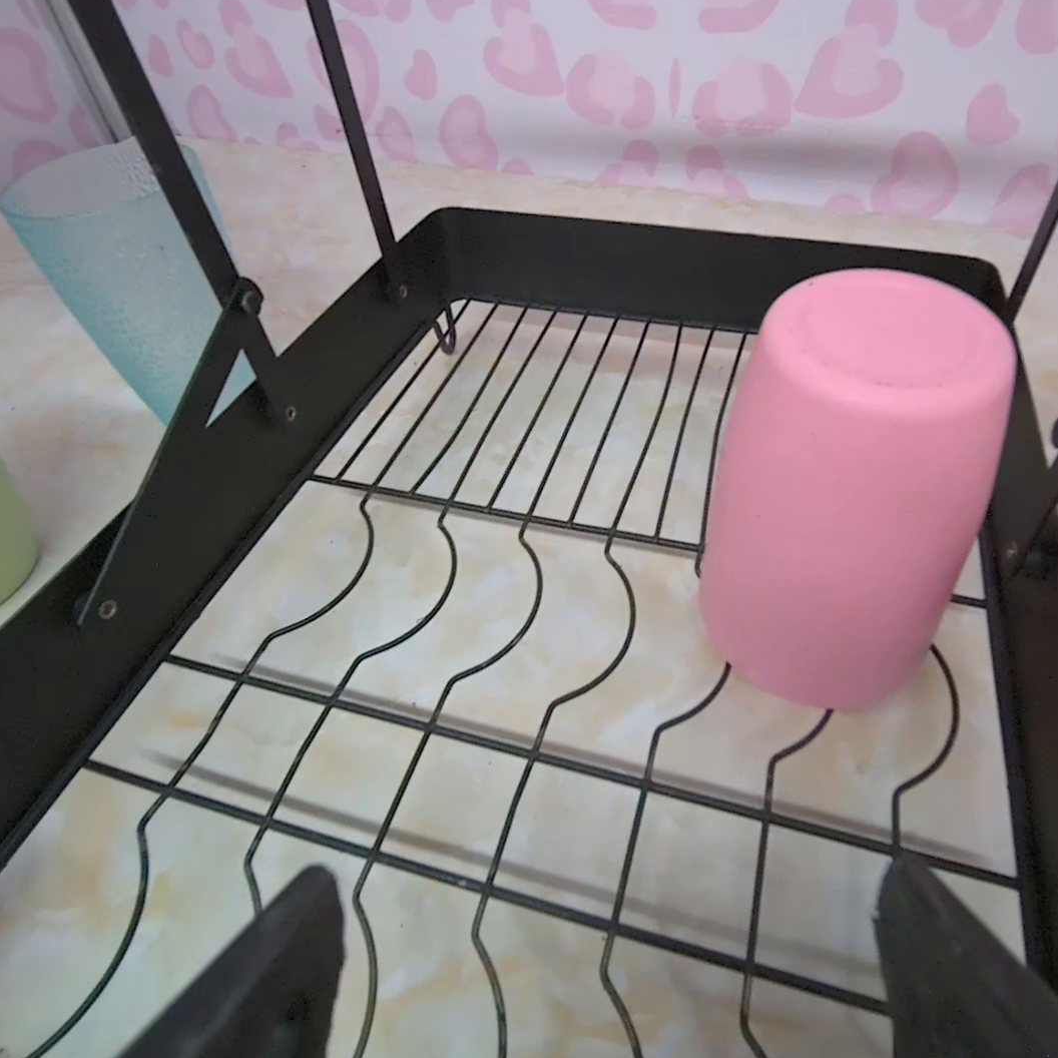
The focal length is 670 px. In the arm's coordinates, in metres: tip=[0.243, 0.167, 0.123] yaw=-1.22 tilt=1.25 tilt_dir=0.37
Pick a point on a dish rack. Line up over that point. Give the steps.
Dish rack: at (83, 662)
Going straight down, the gripper lands at: (621, 1055)
Offset right in the image ~ -0.164 m
Offset up in the image ~ 0.088 m
Image right, in the arm's axes = (cos(yaw), sin(yaw)) = (cos(-1.22), sin(-1.22)) = (0.344, -0.939)
Image up, in the arm's axes = (-sin(yaw), cos(yaw)) = (0.939, 0.344)
Move = offset right * image right + offset up * image up = -0.164 * (0.344, -0.939) + 0.088 * (0.939, 0.344) = (0.026, 0.184) m
Goal = tip + move = (0.243, 0.167) + (0.026, 0.184) = (0.269, 0.351) m
Distance to move = sqrt(0.026**2 + 0.184**2) = 0.186 m
Lined up before the move (within 0.02 m)? 0.186 >= 0.02, so no
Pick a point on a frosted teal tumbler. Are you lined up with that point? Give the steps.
Frosted teal tumbler: at (130, 271)
Going straight down, the gripper lands at: (621, 1055)
Offset right in the image ~ -0.199 m
Offset up in the image ~ 0.242 m
Image right, in the arm's axes = (cos(yaw), sin(yaw)) = (cos(-1.22), sin(-1.22)) = (0.344, -0.939)
Image up, in the arm's axes = (-sin(yaw), cos(yaw)) = (0.939, 0.344)
Move = offset right * image right + offset up * image up = -0.199 * (0.344, -0.939) + 0.242 * (0.939, 0.344) = (0.159, 0.270) m
Goal = tip + move = (0.243, 0.167) + (0.159, 0.270) = (0.402, 0.437) m
Distance to move = sqrt(0.159**2 + 0.270**2) = 0.313 m
Lined up (within 0.02 m)? 0.313 >= 0.02, so no
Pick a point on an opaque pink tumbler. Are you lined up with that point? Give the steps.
Opaque pink tumbler: at (872, 396)
Going straight down, the gripper lands at: (621, 1055)
Offset right in the image ~ 0.062 m
Offset up in the image ~ 0.092 m
Image right, in the arm's axes = (cos(yaw), sin(yaw)) = (cos(-1.22), sin(-1.22)) = (0.344, -0.939)
Image up, in the arm's axes = (-sin(yaw), cos(yaw)) = (0.939, 0.344)
Move = offset right * image right + offset up * image up = 0.062 * (0.344, -0.939) + 0.092 * (0.939, 0.344) = (0.108, -0.027) m
Goal = tip + move = (0.243, 0.167) + (0.108, -0.027) = (0.351, 0.140) m
Distance to move = sqrt(0.108**2 + (-0.027)**2) = 0.111 m
Lined up (within 0.02 m)? 0.111 >= 0.02, so no
